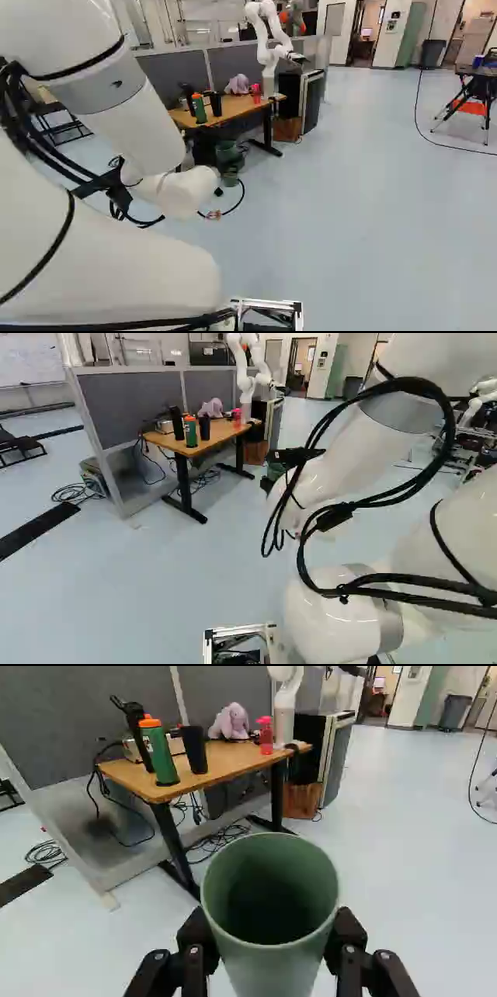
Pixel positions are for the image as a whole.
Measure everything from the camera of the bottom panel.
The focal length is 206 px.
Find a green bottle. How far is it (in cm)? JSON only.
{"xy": [158, 754], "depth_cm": 71.0}
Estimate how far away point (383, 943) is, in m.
1.003
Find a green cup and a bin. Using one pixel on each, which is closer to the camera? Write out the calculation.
Green cup: pixel (270, 994), depth ≈ 12.1 cm
Bin: pixel (454, 711), depth ≈ 572.2 cm
Compare the depths: 12.1 < 572.2
Closer: green cup
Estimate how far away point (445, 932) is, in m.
1.053
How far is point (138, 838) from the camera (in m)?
1.312
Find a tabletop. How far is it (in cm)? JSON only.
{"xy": [217, 769], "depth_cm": 92.9}
